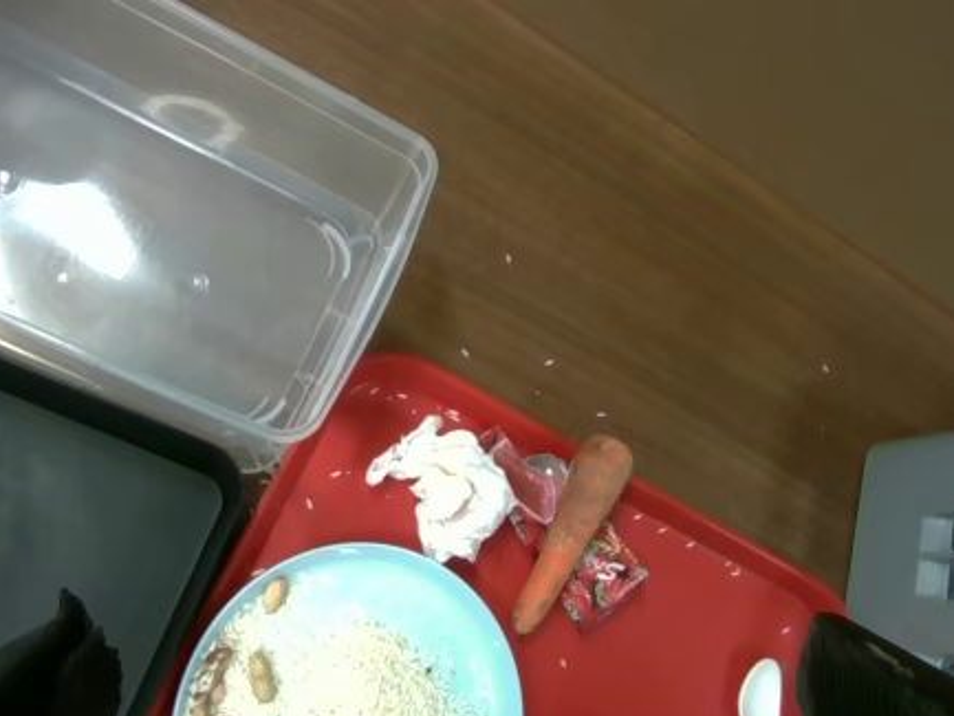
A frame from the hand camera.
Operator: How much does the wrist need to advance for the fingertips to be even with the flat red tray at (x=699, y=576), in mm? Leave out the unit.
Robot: 309
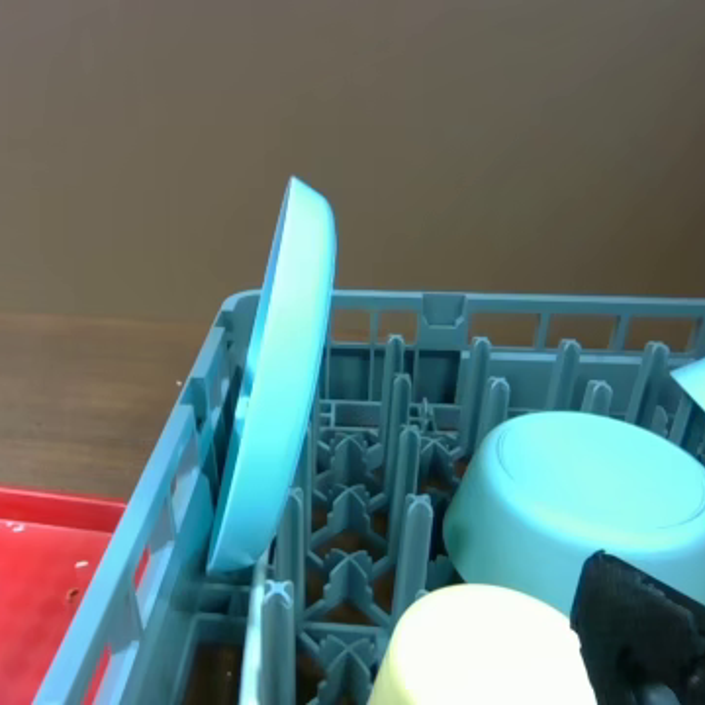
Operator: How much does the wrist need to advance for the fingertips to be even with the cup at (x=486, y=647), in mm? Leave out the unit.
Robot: 45
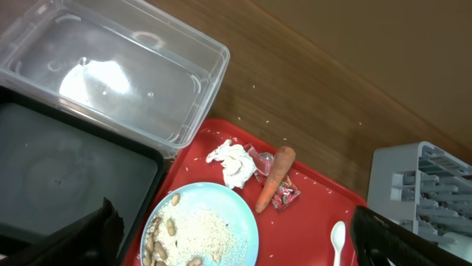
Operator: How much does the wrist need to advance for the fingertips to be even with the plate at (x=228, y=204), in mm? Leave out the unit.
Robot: 244
